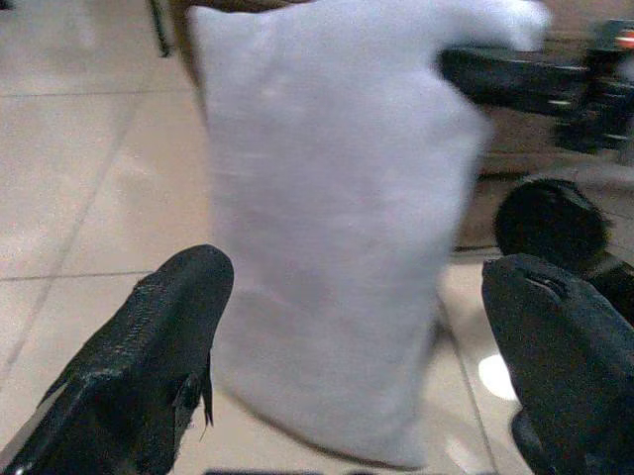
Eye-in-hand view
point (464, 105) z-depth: 27 cm.
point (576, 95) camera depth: 23 cm.
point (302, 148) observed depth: 31 cm.
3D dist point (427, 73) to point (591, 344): 24 cm.
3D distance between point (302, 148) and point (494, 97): 14 cm.
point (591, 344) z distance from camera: 7 cm.
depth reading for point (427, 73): 27 cm.
